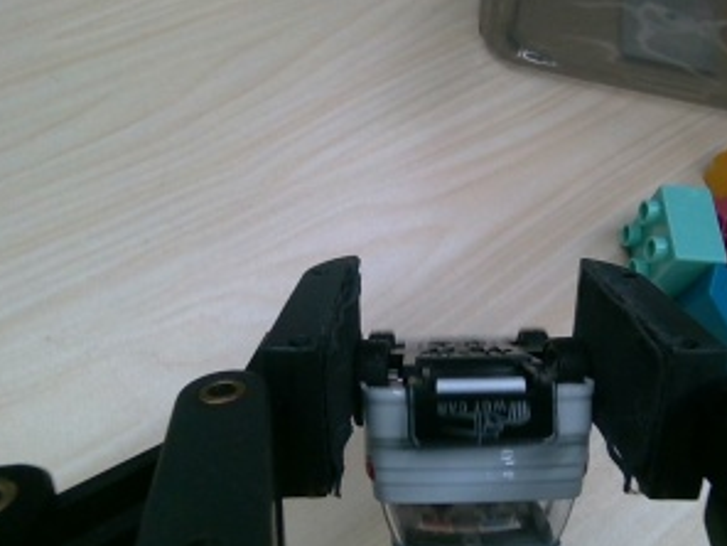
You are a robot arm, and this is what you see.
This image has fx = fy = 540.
Give the 3D distance separating the spot at <465, 293> and the spot at <386, 77>. Give it in metres. Format: JSON
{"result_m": 0.118}
Could you figure out which of the spot at <185, 193> and the spot at <509, 495> is farther away? Format: JSON
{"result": "spot at <185, 193>"}
How far does the spot at <340, 126> sit from the spot at <185, 193>? Give it in metres. Format: JSON
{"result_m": 0.072}
Depth of the spot at <465, 293> from the viewer? Give it in metres. Format: JSON
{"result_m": 0.202}
Given the spot at <435, 355> and the spot at <386, 77>, return the one farther from the camera. Format: JSON
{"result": "spot at <386, 77>"}
